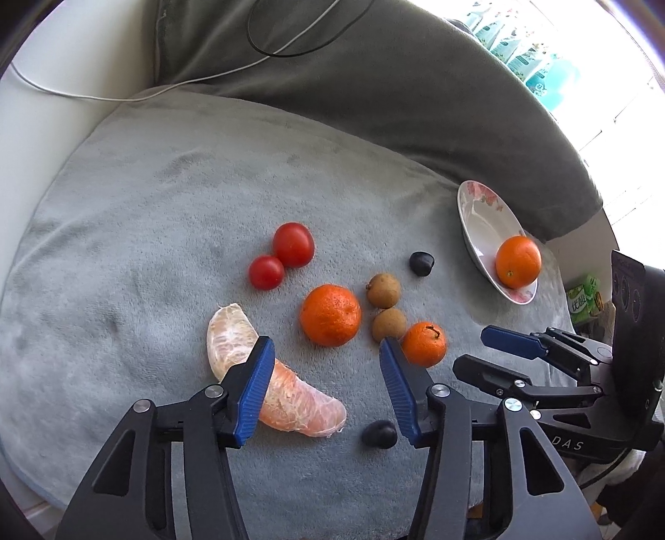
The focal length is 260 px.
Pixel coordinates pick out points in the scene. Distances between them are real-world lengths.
[request] Point column 504, row 226 from point column 400, row 254, distance? Roughly is fine.
[reply] 22 cm
[request] Point column 530, row 267 from point column 134, row 388, distance? Roughly is fine.
[reply] 38 cm
[request] Point column 421, row 402 from point column 129, row 264, distance? Roughly is fine.
[reply] 19 cm
[request] Could you estimate how far point column 504, row 226 is from the camera? Roughly is fine.
[reply] 31 cm
[request] In this picture, how far from the camera is point column 530, row 267? Roughly is fine.
[reply] 23 cm
